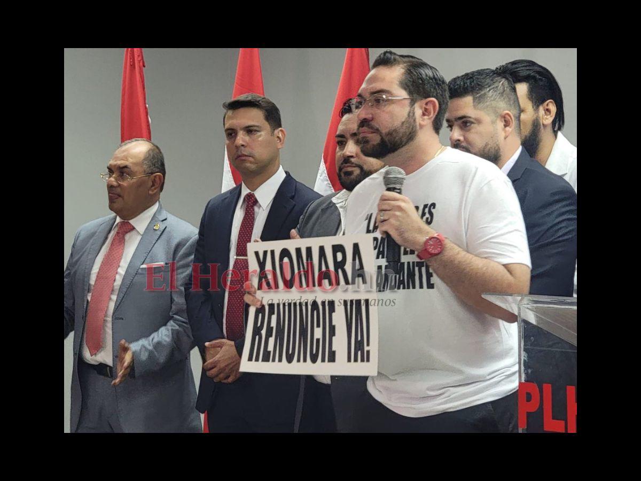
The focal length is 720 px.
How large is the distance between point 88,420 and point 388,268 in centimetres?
197

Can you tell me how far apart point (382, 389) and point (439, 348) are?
0.35 metres

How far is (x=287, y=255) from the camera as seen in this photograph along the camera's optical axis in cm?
373

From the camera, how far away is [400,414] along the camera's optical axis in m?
3.40

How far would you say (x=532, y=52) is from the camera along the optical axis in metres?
3.40

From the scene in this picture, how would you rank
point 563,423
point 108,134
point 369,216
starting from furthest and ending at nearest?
point 108,134 → point 369,216 → point 563,423

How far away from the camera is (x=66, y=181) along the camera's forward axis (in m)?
4.27

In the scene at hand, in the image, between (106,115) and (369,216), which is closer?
(369,216)

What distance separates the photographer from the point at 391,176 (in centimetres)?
341

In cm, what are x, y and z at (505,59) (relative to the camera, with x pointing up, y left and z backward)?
(86, -88, -344)

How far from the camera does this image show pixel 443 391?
10.8 ft

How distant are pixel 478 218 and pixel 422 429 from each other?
100 centimetres

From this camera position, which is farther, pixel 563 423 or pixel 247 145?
pixel 247 145

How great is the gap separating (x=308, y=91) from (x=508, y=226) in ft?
4.45

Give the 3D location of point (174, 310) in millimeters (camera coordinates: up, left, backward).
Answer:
(-385, 807, -4000)

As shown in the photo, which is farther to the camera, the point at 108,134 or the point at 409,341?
the point at 108,134

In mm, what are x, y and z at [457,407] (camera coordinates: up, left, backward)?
(-753, -618, -3268)

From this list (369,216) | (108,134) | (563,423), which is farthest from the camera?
(108,134)

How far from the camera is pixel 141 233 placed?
4148 mm

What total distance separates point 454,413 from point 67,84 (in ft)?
9.61

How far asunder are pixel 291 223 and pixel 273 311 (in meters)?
0.47

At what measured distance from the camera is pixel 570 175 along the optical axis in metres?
3.29

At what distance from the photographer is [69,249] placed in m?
4.27
